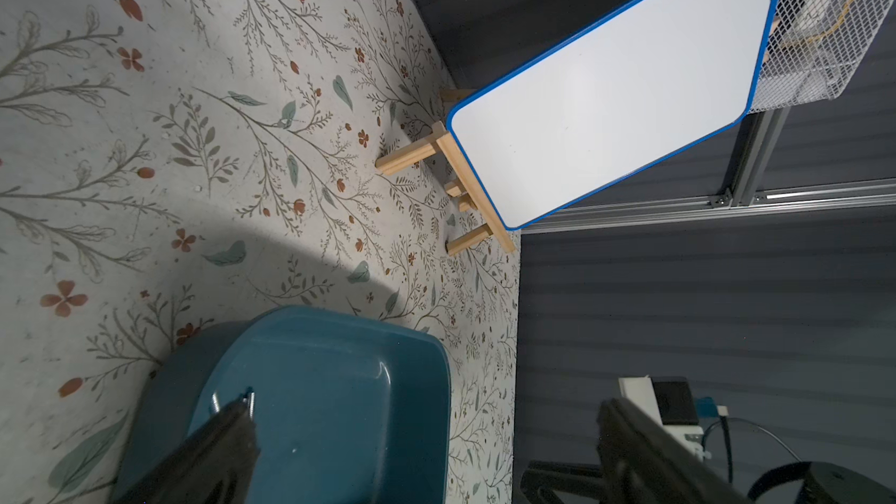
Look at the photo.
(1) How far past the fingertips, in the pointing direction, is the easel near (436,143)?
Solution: Along the tool axis, the easel near (436,143) sits beyond the tool tip by 28.3 cm.
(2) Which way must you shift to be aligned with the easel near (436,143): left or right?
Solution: Relative to my fingers, the easel near (436,143) is on my right.
